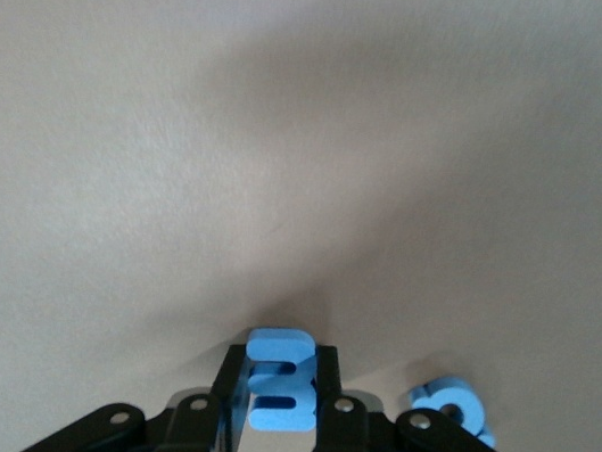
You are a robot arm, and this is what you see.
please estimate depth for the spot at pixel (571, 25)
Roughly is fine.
13 centimeters.
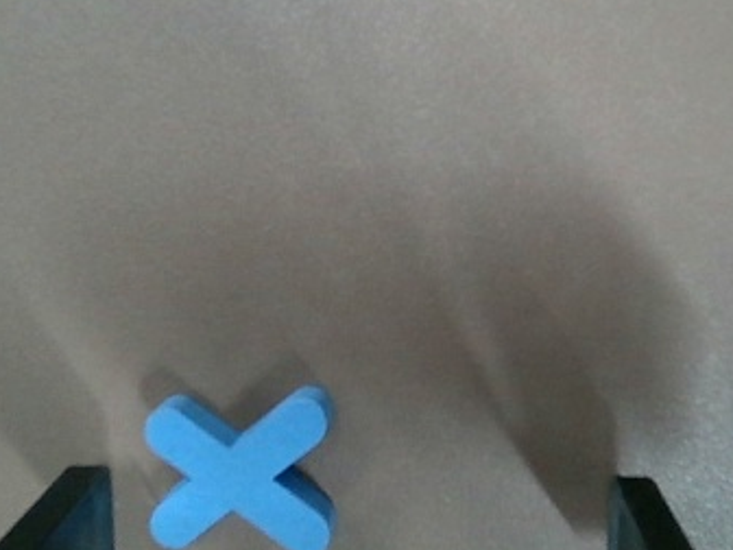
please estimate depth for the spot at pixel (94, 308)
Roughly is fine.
16 centimeters.
